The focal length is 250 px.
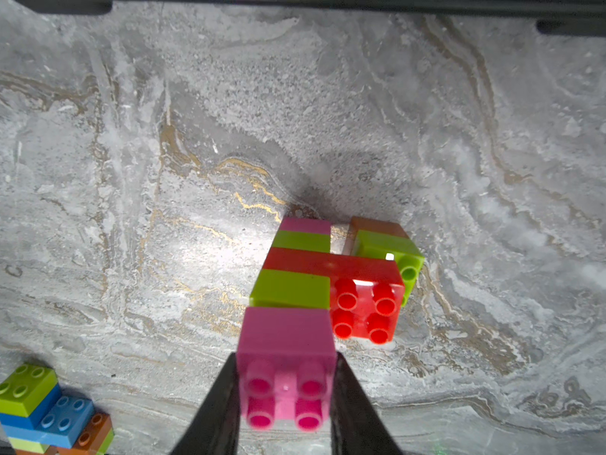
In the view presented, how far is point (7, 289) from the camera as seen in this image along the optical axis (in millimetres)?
197

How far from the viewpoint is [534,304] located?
192mm

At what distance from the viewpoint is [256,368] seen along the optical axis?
77 millimetres

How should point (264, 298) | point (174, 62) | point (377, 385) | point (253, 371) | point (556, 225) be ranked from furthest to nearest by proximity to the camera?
point (377, 385)
point (556, 225)
point (174, 62)
point (264, 298)
point (253, 371)

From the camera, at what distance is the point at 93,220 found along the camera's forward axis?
0.170m

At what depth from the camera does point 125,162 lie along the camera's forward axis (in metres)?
0.154

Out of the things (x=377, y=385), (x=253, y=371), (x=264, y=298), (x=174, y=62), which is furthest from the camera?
(x=377, y=385)

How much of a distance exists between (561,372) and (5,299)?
46.1 cm

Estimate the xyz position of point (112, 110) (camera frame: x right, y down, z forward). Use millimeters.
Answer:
(-113, -65, 142)

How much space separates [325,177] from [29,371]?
321 mm

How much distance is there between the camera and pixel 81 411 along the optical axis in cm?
24.3

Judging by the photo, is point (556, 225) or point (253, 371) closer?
point (253, 371)

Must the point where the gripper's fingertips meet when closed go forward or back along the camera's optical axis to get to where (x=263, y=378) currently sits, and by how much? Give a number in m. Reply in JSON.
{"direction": "back", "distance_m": 0.020}

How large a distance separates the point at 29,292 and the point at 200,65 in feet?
0.741

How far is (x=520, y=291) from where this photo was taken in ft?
0.617

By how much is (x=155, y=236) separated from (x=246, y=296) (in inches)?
3.06

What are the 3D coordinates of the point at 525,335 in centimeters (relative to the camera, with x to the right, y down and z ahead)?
(16.6, 7.6, 20.4)

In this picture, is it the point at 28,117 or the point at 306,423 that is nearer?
the point at 306,423

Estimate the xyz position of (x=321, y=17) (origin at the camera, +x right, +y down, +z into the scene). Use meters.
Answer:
(0.009, -0.097, 0.125)

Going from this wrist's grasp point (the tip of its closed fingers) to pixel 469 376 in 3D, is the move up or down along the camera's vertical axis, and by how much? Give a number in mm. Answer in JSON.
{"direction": "down", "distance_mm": 67}

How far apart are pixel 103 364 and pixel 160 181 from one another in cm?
19.2

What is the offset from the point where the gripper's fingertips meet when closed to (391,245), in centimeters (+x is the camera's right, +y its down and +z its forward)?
(5.2, -4.0, 4.3)

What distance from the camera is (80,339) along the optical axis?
0.218 metres

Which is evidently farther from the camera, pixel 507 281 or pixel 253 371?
pixel 507 281

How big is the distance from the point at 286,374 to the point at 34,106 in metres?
0.201

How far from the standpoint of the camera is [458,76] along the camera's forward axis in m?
0.135

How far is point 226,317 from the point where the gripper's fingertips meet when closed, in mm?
123
